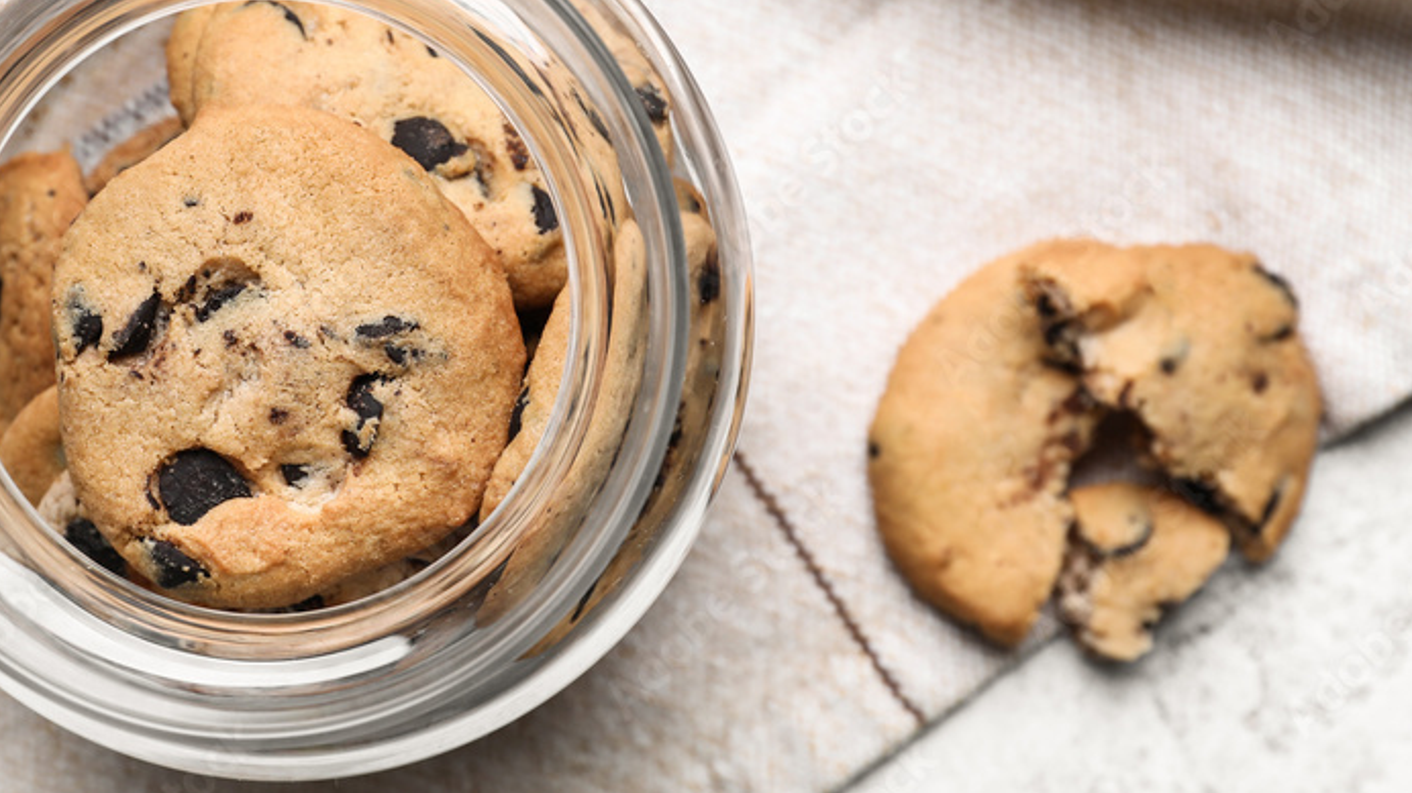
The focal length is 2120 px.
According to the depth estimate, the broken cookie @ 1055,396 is 32.6 cm from the camera.
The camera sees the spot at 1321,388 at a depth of 33.7 cm.
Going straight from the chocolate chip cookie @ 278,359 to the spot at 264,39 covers 4.4 cm.
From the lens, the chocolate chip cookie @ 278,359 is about 25.5 cm away.
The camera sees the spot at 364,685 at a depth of 24.7 cm.
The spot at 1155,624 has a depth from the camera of 33.4 cm.
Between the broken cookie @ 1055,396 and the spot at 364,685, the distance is 13.0 cm.
